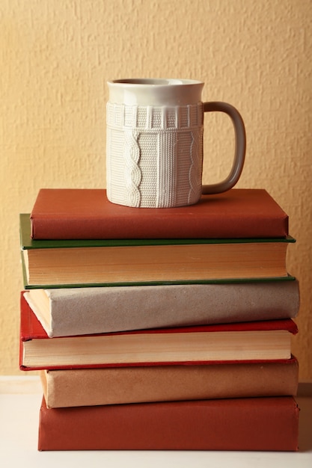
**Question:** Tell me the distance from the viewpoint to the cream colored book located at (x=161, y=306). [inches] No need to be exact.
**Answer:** 34 in

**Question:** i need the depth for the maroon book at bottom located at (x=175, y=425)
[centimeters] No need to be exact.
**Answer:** 88 cm

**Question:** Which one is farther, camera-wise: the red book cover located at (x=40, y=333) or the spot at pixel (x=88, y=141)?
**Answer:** the spot at pixel (x=88, y=141)

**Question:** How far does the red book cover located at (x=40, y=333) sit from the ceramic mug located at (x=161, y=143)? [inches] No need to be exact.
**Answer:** 7 in

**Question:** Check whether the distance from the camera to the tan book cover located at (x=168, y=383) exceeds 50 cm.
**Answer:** yes

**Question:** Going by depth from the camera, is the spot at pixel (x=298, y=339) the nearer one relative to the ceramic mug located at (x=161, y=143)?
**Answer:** no

